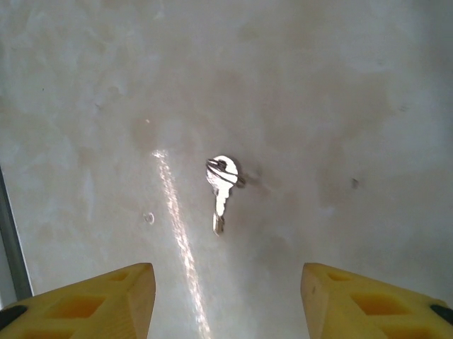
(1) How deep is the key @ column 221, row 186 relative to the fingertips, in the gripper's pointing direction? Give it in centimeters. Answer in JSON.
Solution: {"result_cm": 5}
